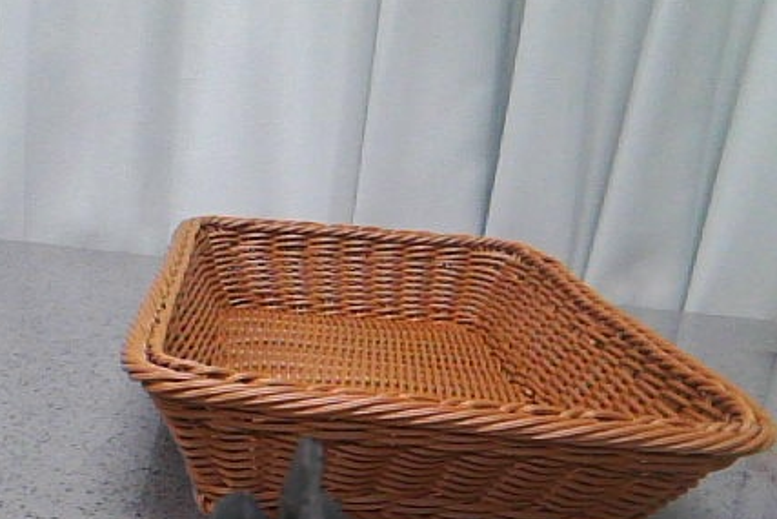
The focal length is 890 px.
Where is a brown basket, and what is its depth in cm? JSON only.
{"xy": [443, 428], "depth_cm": 30.2}
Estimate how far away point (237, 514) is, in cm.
11.1
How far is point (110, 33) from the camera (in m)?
0.723
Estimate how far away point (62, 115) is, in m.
0.743
